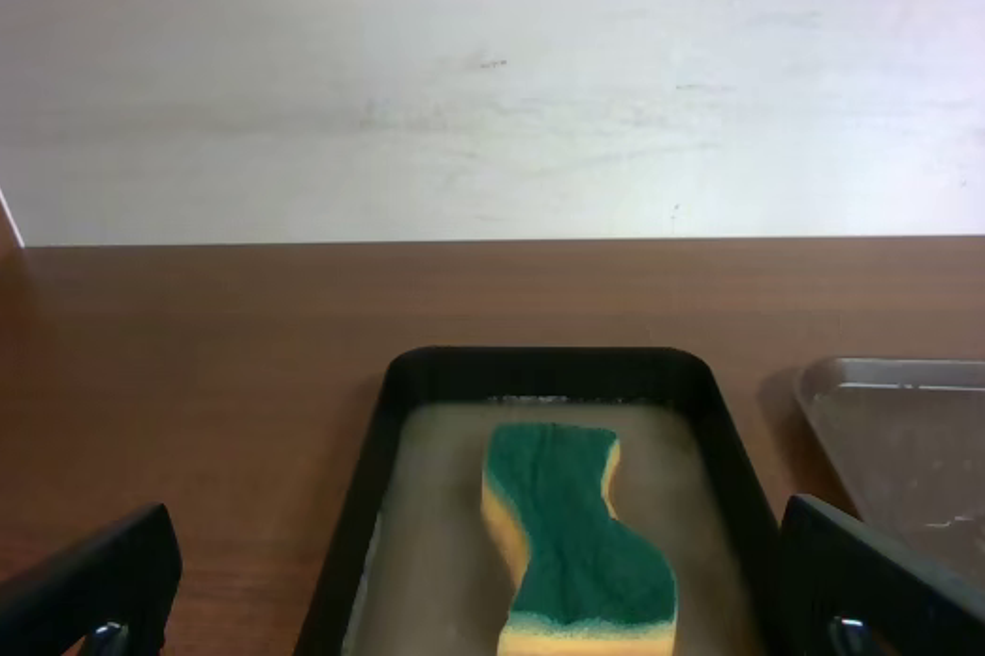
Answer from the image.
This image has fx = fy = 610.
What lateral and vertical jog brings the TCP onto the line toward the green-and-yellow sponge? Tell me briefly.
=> Approximately 4.5 cm to the right and 12.9 cm down.
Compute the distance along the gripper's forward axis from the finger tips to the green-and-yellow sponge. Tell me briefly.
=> Still 9.2 cm.
